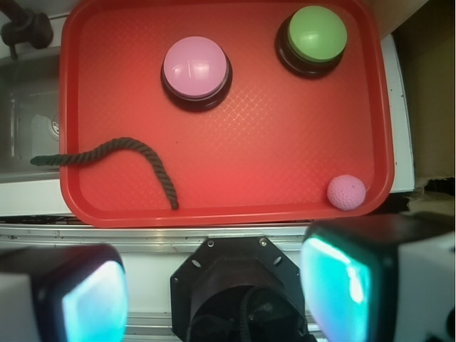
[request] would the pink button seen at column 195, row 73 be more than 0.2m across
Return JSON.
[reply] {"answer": false}
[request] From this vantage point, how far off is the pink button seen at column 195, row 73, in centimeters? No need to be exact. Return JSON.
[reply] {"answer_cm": 25}
